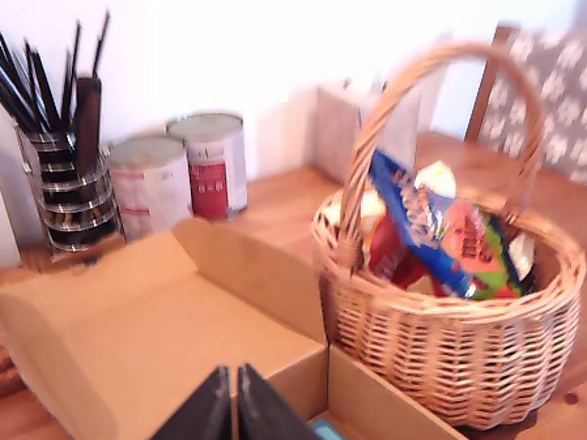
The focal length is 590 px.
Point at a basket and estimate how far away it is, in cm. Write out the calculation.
Position in the image: (481, 362)
Edge pixels: (395, 81), (493, 425)
Size in pixels = sqrt((493 - 395)^2 + (425 - 81)^2) = 358 px
True size ≈ 25.6 cm
Depth = focal length * true size / size in pixels = 590 * 25.6 / 358 = 42.2 cm
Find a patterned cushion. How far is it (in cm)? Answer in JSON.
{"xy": [574, 65], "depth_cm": 76.7}
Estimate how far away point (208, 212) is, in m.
0.764
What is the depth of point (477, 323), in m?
0.385
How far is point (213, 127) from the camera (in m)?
0.722
